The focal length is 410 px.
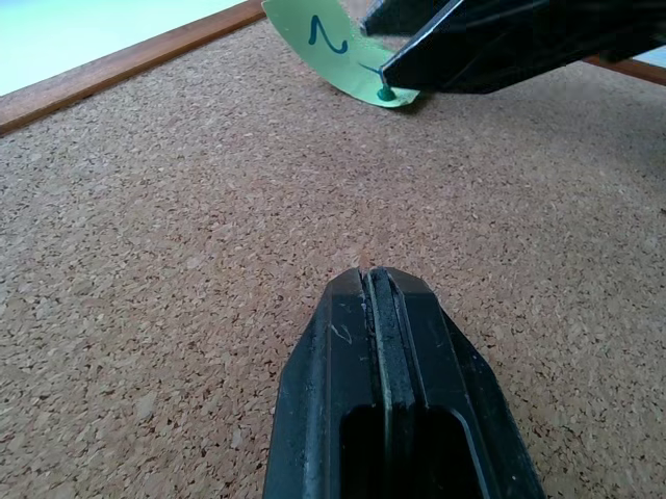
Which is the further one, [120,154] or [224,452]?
[120,154]

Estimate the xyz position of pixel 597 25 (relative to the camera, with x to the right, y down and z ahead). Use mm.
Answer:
(68, -59, 103)

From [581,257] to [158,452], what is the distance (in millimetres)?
130

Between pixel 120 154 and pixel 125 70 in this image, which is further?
pixel 125 70

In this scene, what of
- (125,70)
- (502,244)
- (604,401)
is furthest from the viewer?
(125,70)

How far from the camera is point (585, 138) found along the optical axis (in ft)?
0.573

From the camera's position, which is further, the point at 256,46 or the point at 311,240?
the point at 256,46

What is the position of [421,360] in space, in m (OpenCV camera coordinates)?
(0.014, 0.017, 0.065)

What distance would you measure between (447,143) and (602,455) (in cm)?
11.6

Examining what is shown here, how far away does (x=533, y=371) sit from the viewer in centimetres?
10.2

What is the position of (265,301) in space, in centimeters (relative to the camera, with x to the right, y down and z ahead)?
(-1.8, 1.3, 10.8)

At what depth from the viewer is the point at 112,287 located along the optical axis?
0.350 feet

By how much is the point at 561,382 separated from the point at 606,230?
0.066 meters

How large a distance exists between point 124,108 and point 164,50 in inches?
1.97

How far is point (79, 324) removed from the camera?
0.325ft

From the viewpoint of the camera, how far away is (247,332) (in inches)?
4.02

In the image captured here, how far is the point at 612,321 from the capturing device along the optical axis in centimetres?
11.4

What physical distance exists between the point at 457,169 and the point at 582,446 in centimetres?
9.7

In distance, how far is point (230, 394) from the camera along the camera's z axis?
0.301 ft

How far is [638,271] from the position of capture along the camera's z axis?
12.7cm

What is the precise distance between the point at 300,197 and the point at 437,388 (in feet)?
0.289

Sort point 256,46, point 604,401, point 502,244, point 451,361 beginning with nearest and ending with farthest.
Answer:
point 451,361
point 604,401
point 502,244
point 256,46

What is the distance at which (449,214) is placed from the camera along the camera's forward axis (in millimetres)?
136
